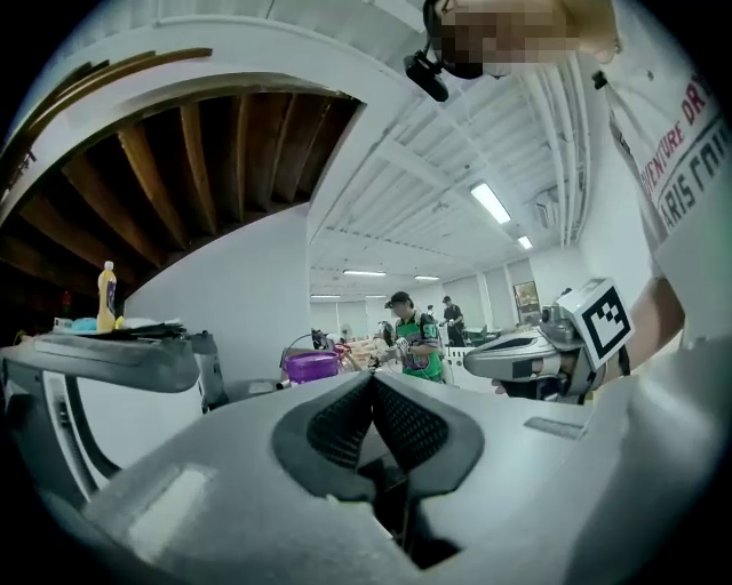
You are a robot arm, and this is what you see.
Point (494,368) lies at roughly 0.15 metres from the camera.
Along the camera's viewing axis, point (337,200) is 1.69 metres out.
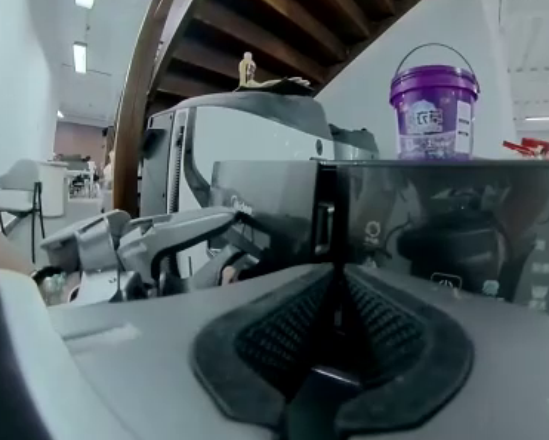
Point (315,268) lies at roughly 0.11 metres from the camera.
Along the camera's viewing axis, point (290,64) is 1.35 metres out.
